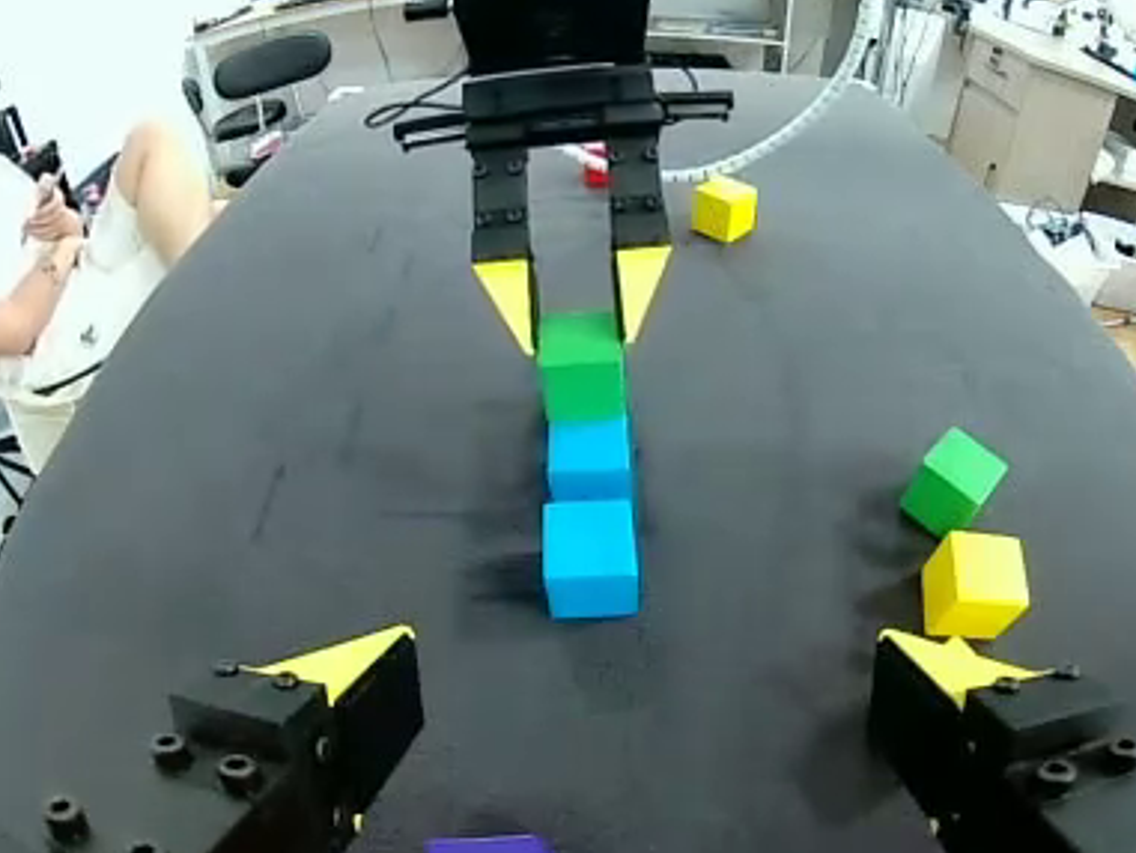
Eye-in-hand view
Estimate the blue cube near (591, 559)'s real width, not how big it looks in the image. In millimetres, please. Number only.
30

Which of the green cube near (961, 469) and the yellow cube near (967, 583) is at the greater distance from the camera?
green cube

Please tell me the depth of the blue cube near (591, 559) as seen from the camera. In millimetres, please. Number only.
200

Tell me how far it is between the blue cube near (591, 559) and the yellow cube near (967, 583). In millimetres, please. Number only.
130

